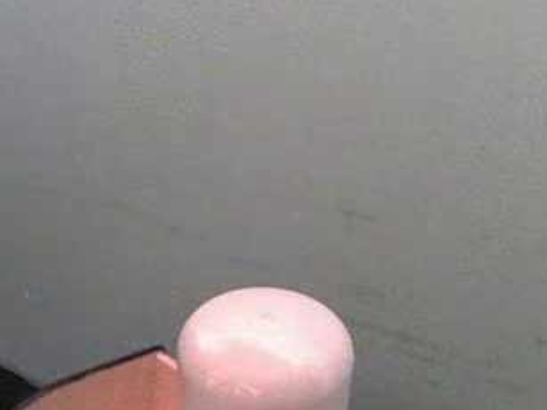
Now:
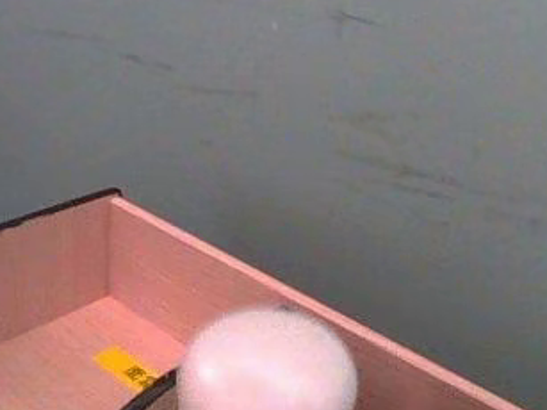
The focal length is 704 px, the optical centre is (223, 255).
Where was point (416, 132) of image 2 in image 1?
[411, 307]
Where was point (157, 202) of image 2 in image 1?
hidden
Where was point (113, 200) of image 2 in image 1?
[158, 356]
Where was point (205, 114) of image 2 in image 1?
[236, 280]
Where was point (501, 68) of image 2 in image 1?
[477, 262]
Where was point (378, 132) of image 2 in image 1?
[380, 305]
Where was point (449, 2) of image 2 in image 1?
[435, 209]
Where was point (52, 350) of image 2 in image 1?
out of view
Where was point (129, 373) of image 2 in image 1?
out of view
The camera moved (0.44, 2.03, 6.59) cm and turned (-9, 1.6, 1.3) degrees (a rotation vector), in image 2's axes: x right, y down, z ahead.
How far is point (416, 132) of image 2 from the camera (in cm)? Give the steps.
Match in image 1: (411, 307)
Lens distortion: small
Corrected for the turn = (411, 307) rotated by (9, -1.6, -1.3) degrees = (390, 192)
Disparity in y = 192 - 132 = 60 px
Pixels from centre = 192 - 255 = -63 px
Depth = (focal length × move down - pixels from centre × move ahead) / disparity = (704 × 2.03 - (-63) × 6.59) / 60 = (1429.12 - (-415.17)) / 60 = 1844.29 / 60 = 30.7 cm
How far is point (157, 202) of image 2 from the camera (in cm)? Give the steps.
Match in image 1: hidden, so can't triangulate
Depth by eye ≈ 41.1 cm
